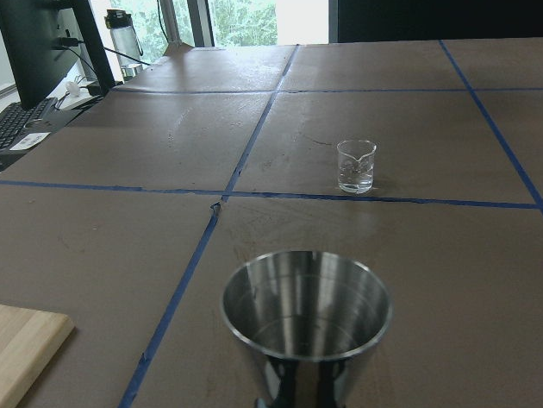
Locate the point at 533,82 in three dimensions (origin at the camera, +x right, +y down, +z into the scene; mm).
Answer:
(529, -246, 808)

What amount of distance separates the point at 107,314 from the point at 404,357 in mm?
283

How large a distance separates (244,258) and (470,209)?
281 millimetres

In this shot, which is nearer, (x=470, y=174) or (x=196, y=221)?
(x=196, y=221)

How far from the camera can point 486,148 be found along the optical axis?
0.606m

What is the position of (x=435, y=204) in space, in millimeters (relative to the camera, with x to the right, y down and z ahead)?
(206, 0, 504)

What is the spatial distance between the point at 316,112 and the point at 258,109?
0.394 ft

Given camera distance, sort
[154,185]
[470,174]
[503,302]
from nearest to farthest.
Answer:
[503,302] < [470,174] < [154,185]

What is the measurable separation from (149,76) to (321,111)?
52.6 cm

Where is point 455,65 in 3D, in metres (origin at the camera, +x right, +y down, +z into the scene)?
(0.425, -0.319, 0.927)

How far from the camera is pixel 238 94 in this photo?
885mm

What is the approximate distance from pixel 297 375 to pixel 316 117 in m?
0.626

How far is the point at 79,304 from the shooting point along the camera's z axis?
1.352 ft

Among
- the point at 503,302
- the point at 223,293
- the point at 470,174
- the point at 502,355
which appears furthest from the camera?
the point at 470,174

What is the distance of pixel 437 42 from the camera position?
110.2cm

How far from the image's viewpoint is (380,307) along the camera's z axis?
8.16 inches

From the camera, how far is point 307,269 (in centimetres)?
22.8

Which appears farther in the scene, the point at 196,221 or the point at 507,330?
the point at 196,221

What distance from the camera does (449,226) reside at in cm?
46.7

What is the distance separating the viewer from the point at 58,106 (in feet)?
3.914

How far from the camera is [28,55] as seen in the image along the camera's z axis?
79.0 centimetres

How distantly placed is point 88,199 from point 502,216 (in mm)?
547

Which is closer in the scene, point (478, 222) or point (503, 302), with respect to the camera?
point (503, 302)
